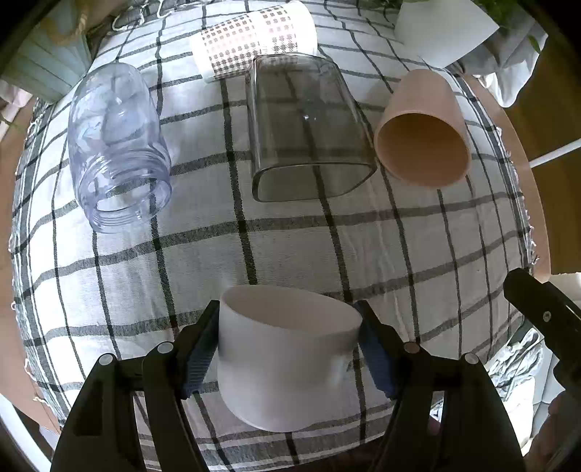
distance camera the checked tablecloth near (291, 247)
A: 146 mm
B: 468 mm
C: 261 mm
A
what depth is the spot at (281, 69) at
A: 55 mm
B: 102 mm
B
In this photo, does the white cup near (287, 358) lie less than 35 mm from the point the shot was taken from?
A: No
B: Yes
A
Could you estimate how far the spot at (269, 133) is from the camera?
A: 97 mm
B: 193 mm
A
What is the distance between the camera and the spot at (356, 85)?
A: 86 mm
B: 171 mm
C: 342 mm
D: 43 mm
B
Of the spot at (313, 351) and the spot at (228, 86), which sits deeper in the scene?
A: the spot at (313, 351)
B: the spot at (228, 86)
B
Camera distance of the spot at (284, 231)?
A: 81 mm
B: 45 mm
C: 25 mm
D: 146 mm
D
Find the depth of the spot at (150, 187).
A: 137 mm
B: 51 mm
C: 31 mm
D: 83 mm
A
